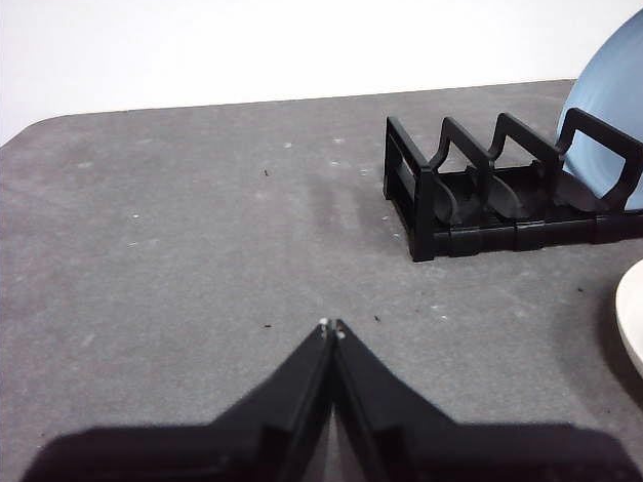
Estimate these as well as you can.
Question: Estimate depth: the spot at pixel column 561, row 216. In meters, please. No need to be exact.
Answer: 0.37 m

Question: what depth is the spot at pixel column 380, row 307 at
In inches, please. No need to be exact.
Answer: 12 in

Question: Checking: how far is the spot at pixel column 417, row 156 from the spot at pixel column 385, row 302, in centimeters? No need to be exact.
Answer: 11 cm

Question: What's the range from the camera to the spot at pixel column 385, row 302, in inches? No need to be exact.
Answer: 13 in

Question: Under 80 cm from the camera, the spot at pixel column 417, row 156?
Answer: yes

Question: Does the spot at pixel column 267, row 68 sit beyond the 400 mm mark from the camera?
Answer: yes

